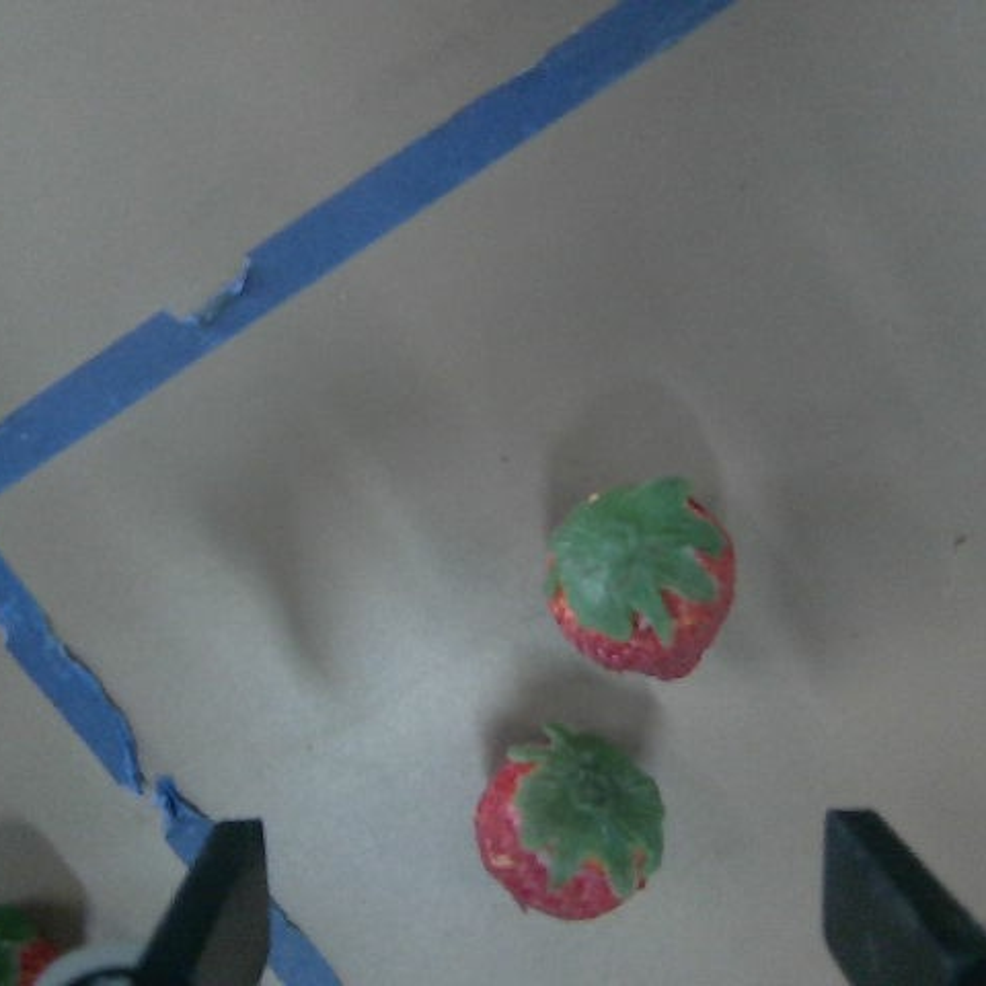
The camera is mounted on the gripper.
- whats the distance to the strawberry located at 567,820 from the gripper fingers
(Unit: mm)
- 6mm
